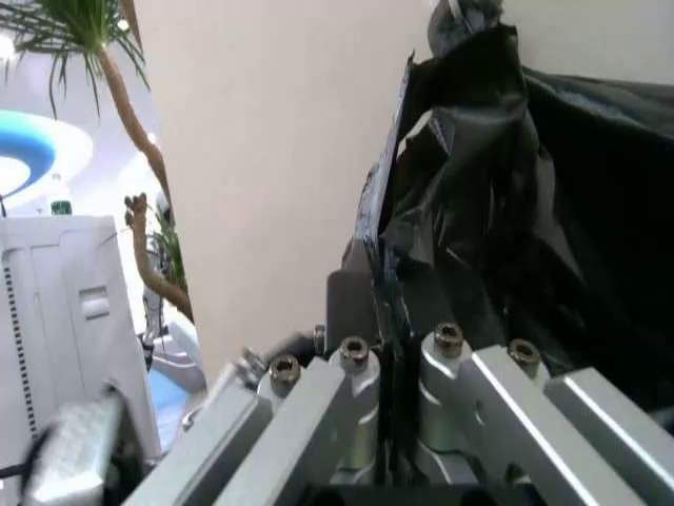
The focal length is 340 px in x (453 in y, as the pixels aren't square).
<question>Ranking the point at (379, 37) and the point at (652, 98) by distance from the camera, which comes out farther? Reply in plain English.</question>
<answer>Of the pair the point at (379, 37) and the point at (652, 98), the one farther out is the point at (379, 37).</answer>
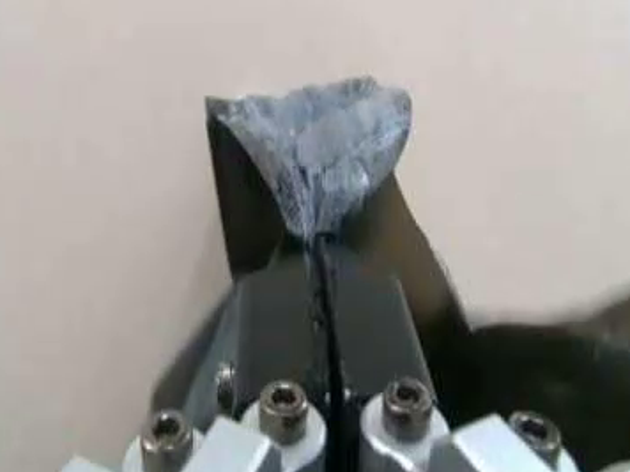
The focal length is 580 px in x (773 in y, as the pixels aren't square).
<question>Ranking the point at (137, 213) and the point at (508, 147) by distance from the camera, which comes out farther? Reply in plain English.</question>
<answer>Of the pair the point at (137, 213) and the point at (508, 147), the one farther out is the point at (508, 147).</answer>
